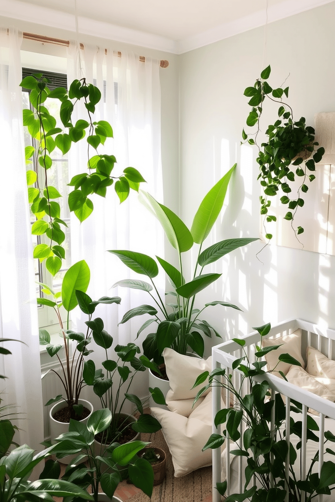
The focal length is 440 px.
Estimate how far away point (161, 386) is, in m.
2.783
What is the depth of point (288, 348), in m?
2.342
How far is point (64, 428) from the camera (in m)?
2.445
